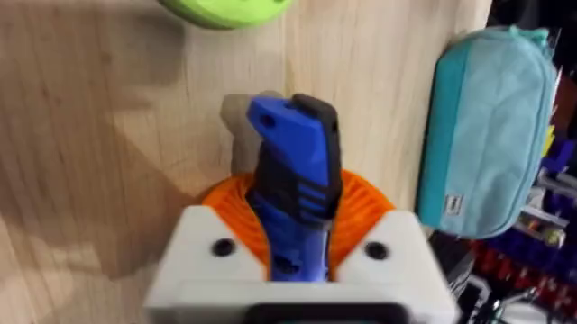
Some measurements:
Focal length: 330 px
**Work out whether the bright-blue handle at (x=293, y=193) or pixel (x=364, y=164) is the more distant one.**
pixel (x=364, y=164)

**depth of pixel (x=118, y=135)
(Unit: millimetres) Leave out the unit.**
139

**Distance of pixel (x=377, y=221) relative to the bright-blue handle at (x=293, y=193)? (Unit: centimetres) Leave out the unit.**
4.5

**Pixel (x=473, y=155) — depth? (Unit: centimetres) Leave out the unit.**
34.0

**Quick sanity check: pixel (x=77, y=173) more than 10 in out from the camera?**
No.

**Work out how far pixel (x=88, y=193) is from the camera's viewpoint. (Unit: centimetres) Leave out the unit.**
13.8

